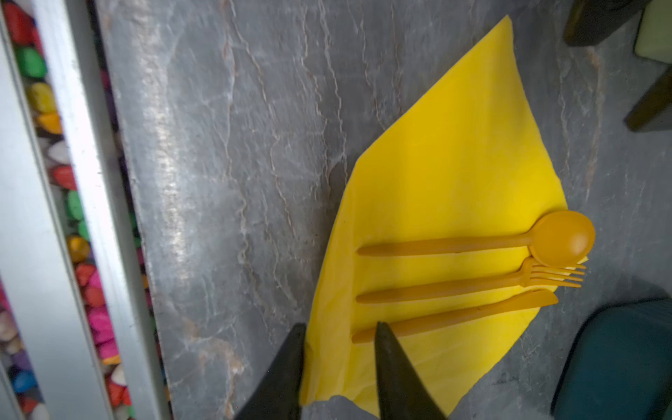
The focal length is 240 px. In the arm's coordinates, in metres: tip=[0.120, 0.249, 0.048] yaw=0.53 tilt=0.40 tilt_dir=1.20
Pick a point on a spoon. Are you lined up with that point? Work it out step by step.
Spoon: pixel (558, 239)
Where the gripper would land: (314, 286)
Gap right in the picture: about 0.174 m
Gap up in the picture: about 0.008 m
Picture right, in the arm's axes = (cos(yaw), sin(yaw)) = (cos(0.53), sin(0.53)) = (0.863, 0.506)
Picture up, in the arm's axes = (-sin(yaw), cos(yaw)) = (-0.506, 0.863)
Move = gap right * picture right + gap up * picture up = 0.174 * (0.863, 0.506) + 0.008 * (-0.506, 0.863) = (0.146, 0.095) m
Goal = tip + move = (0.120, 0.249) + (0.146, 0.095) = (0.266, 0.344) m
Distance to move = sqrt(0.146^2 + 0.095^2) = 0.174 m
Lined up (within 0.02 m)? 0.174 >= 0.02, so no
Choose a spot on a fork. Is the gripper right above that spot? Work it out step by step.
Fork: pixel (535, 274)
Where the gripper would land: (314, 286)
Gap right in the picture: about 0.174 m
Gap up in the picture: about -0.022 m, ignoring height (the point only appears above the landing spot because of the viewpoint)
Picture right, in the arm's axes = (cos(yaw), sin(yaw)) = (cos(0.53), sin(0.53)) = (0.863, 0.506)
Picture up, in the arm's axes = (-sin(yaw), cos(yaw)) = (-0.506, 0.863)
Move = gap right * picture right + gap up * picture up = 0.174 * (0.863, 0.506) + (-0.022) * (-0.506, 0.863) = (0.161, 0.069) m
Goal = tip + move = (0.120, 0.249) + (0.161, 0.069) = (0.281, 0.318) m
Distance to move = sqrt(0.161^2 + 0.069^2) = 0.175 m
Lined up (within 0.02 m)? 0.175 >= 0.02, so no
